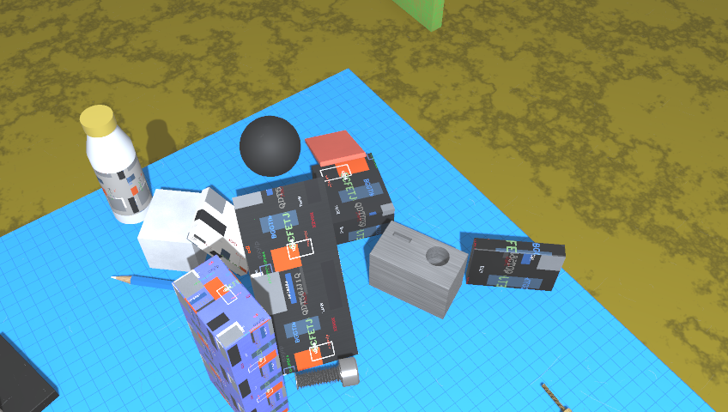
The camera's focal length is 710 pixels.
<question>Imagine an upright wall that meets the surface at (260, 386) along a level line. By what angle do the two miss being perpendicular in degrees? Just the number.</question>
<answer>90</answer>
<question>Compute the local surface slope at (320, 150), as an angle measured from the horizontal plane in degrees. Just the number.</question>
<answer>29</answer>
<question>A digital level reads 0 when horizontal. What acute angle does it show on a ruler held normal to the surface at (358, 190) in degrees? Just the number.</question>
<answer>90</answer>
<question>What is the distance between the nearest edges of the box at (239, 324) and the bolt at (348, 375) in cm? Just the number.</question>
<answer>1.4</answer>
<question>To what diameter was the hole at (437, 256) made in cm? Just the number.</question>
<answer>2.2</answer>
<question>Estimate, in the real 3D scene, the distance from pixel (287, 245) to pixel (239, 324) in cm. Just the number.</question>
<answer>13.7</answer>
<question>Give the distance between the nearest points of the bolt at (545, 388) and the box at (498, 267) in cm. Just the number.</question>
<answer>10.1</answer>
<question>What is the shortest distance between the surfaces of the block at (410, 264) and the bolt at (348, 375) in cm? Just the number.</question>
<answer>8.2</answer>
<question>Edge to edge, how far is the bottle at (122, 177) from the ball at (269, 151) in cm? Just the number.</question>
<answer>10.2</answer>
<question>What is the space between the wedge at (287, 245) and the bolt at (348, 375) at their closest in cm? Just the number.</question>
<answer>1.0</answer>
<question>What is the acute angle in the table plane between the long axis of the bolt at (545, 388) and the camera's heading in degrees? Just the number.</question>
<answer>33</answer>
